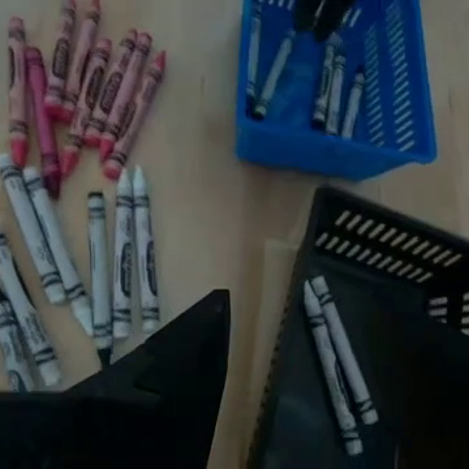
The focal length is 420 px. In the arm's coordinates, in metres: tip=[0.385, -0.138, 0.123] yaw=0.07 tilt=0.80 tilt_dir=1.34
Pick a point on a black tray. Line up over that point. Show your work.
Black tray: at (396, 325)
Going straight down, the gripper lands at: (212, 365)
Error right in the image ≈ 0.009 m
Error up in the image ≈ -0.009 m, after correcting for the viewing angle (in raw pixels, the point is above the landing spot)
Image right, in the arm's axes = (cos(yaw), sin(yaw)) = (cos(0.07), sin(0.07)) = (0.998, 0.070)
Image up, in the arm's axes = (-sin(yaw), cos(yaw)) = (-0.070, 0.998)
Move = error right · image right + error up · image up = 0.009 · (0.998, 0.070) + (-0.009) · (-0.070, 0.998) = (0.010, -0.008) m
Goal = tip + move = (0.385, -0.138) + (0.010, -0.008) = (0.395, -0.146) m
Length of the move = √(0.010² + (-0.008)²) = 0.013 m
Lined up to begin with (within 0.02 m)? 0.013 < 0.02, so yes
